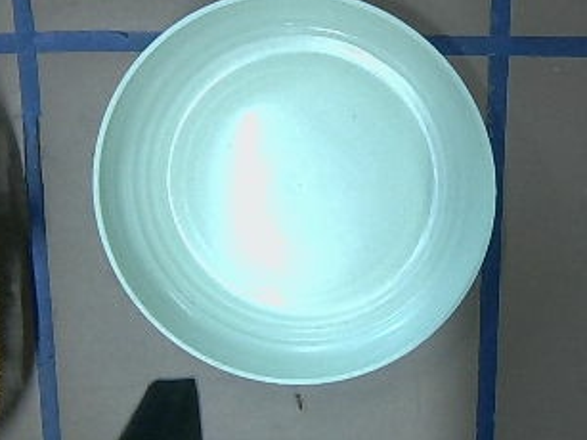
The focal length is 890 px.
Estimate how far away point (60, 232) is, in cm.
46.7
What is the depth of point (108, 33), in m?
0.446
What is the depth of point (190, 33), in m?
0.425
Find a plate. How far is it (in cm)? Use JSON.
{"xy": [293, 184], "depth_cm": 45.4}
